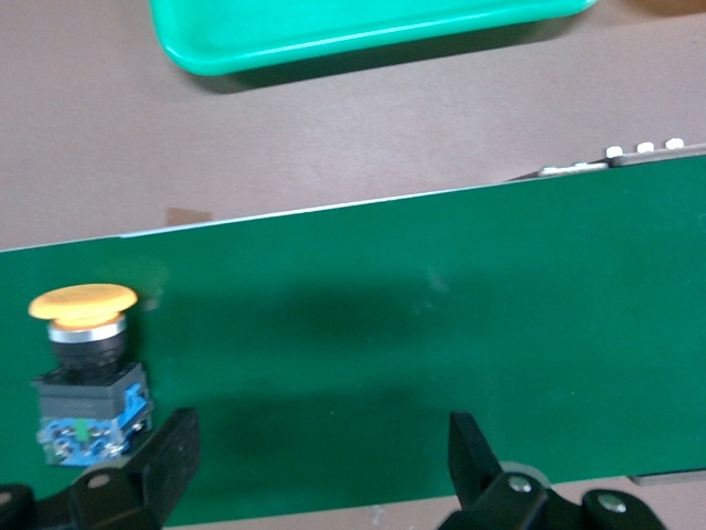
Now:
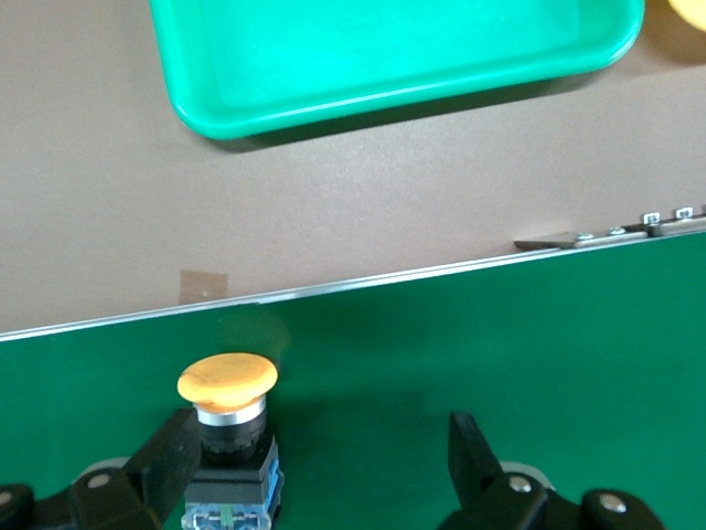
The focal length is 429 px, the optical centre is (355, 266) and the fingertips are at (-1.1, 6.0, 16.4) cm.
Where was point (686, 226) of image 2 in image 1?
[644, 157]
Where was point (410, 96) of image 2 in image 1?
[389, 36]
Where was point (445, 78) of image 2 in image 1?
[424, 20]
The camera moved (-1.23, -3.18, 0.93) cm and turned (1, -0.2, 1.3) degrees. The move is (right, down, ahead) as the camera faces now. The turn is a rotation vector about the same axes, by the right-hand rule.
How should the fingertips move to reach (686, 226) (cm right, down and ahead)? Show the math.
Same point in image 1: (644, 157)
Lens distortion: small
Without the rotation = (644, 157) rotated by (-1, 0.2, -1.3) degrees = (642, 158)
Shift in y = 158 - 226 = -68 px
Pixels from centre = 158 - 266 = -108 px
Depth = (focal length * move down - pixels from centre * move ahead) / shift = (429 * (-3.18) - (-108) * 0.93) / (-68) = (-1364.22 - (-100.44)) / (-68) = -1263.78 / (-68) = 18.6 cm
Right of the camera ~ 14.6 cm
Down from the camera ~ -1.7 cm
From the fingertips = (right, down, depth) - fingertips = (14.6, -1.7, 18.6) - (-1.1, 6.0, 16.4) = (15.7, -7.7, 2.2) cm
Between the fingers? no
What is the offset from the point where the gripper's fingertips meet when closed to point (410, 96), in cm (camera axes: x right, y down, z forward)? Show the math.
Same point in image 1: (389, 36)
Lens distortion: small
Without the rotation = (389, 36) rotated by (-1, 0.2, -1.3) degrees = (385, 45)
Shift in y = 45 - 96 = -51 px
Pixels from centre = 45 - 266 = -221 px
Depth = (focal length * move down - pixels from centre * move ahead) / shift = (429 * (-3.18) - (-221) * 0.93) / (-51) = (-1364.22 - (-205.53)) / (-51) = -1158.69 / (-51) = 22.7 cm
Right of the camera = (x - centre x) * depth / focal length = (410 - 355) * 22.7 / 429 = 2.9 cm
Down from the camera = (y - centre y) * depth / focal length = (96 - 266) * 22.7 / 429 = -9.0 cm
From the fingertips = (right, down, depth) - fingertips = (2.9, -9.0, 22.7) - (-1.1, 6.0, 16.4) = (4.0, -15.0, 6.3) cm
Between the fingers? no
